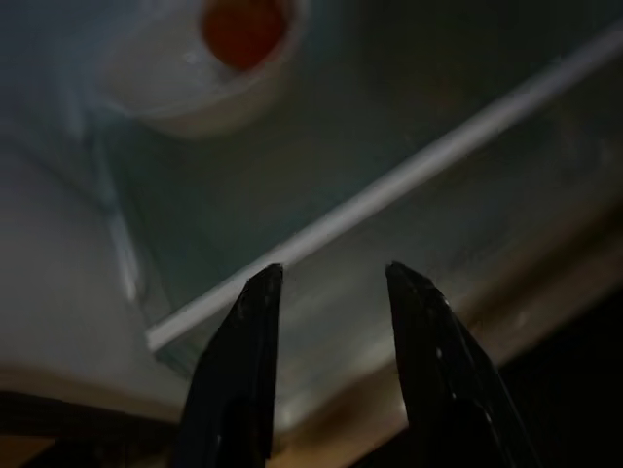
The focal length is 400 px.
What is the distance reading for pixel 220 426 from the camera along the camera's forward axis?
2.45 inches

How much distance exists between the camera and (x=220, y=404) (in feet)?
0.214

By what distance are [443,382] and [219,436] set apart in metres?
0.038

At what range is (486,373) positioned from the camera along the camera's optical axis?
69mm

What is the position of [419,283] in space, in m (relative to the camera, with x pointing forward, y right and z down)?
(0.092, 0.024, 0.012)

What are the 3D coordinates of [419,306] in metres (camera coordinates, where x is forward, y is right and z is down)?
(0.084, 0.022, 0.016)

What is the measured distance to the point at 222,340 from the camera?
0.251ft

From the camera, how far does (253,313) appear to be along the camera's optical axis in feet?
0.270

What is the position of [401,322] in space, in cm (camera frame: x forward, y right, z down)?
(9.2, 2.0, 2.1)

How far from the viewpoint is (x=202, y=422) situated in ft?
0.206

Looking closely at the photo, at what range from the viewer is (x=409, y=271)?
3.90 inches

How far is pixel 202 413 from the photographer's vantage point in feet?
0.211

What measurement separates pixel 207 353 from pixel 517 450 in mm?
53

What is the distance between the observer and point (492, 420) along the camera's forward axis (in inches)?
2.43

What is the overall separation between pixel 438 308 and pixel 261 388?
3.9cm
